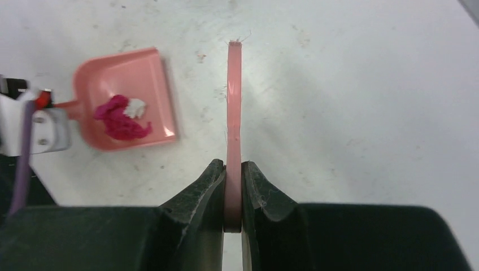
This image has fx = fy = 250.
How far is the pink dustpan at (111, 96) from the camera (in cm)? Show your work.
True size ≈ 15.1 cm
Opposite edges: (104, 56), (121, 149)
Size in pixels = √((121 − 104)² + (149 − 56)²) = 95 px
Distance from the camera = focal length × true size ÷ size in pixels = 250 × 15.1 ÷ 95 = 39.7 cm
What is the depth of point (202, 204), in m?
0.08
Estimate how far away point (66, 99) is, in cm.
41.4
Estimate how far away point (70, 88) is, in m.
0.41
